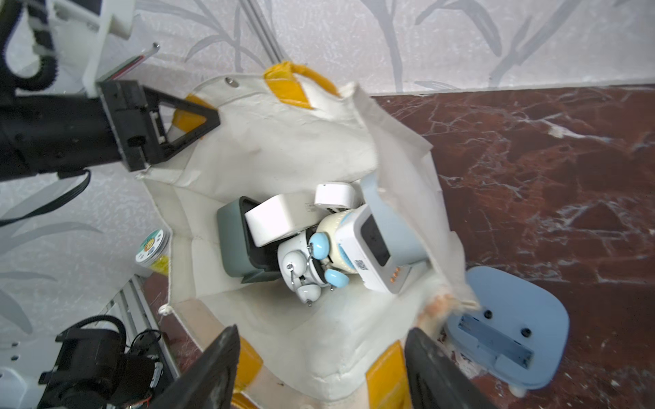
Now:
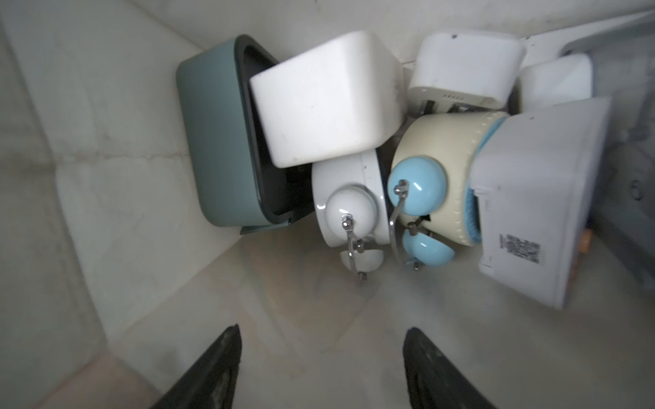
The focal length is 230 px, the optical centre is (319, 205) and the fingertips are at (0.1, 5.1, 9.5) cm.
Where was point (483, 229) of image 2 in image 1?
[348, 260]
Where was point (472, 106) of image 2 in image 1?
[340, 208]
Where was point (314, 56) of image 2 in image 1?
[267, 203]
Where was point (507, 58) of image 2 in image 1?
[346, 190]
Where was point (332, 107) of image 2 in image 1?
[274, 220]
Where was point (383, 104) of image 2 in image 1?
[294, 216]
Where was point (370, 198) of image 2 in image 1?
[302, 255]
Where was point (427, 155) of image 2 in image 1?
[323, 231]
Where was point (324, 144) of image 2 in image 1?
[273, 234]
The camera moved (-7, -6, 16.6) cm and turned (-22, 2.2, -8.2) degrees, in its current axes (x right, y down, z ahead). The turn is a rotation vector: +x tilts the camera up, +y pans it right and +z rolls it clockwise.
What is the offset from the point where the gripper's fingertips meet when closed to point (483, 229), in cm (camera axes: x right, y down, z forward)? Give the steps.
In image 1: (348, 260)
Lens distortion: small
With the camera's turn undone = (348, 260) rotated by (22, -2.2, 8.2) degrees = (337, 174)
Parallax in x = 337 − 483 = -146 px
Pixels from centre = 337 − 319 = 18 px
Depth = (focal length × move right − pixels from centre × move ahead) ÷ parallax = (230 × (-7) − 18 × 16.6) ÷ (-146) = (-1610 − 298.8) ÷ (-146) = -1908.8 ÷ (-146) = 13.1 cm
Right of the camera = (x − centre x) × depth ÷ focal length = (483 − 319) × 13.1 ÷ 230 = 9.3 cm
Down from the camera = (y − centre y) × depth ÷ focal length = (229 − 205) × 13.1 ÷ 230 = 1.4 cm
Offset = (right, down, depth) − fingertips = (9.3, 1.4, 13.1) − (0.1, 5.1, 9.5) = (9.2, -3.7, 3.6) cm
Between the fingers? no
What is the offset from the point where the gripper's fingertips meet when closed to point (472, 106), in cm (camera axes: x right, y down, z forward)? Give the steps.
In image 1: (340, 208)
Lens distortion: small
With the camera's turn undone = (340, 208) rotated by (22, -2.2, 8.2) degrees = (338, 119)
Parallax in x = 338 − 472 = -134 px
Pixels from centre = 338 − 319 = 19 px
Depth = (focal length × move right − pixels from centre × move ahead) ÷ parallax = (230 × (-7) − 19 × 16.6) ÷ (-134) = (-1610 − 315.4) ÷ (-134) = -1925.4 ÷ (-134) = 14.4 cm
Right of the camera ≈ 9.7 cm
Down from the camera ≈ -5.7 cm
Offset = (right, down, depth) − fingertips = (9.7, -5.7, 14.4) − (0.1, 5.1, 9.5) = (9.6, -10.8, 4.9) cm
Between the fingers? no
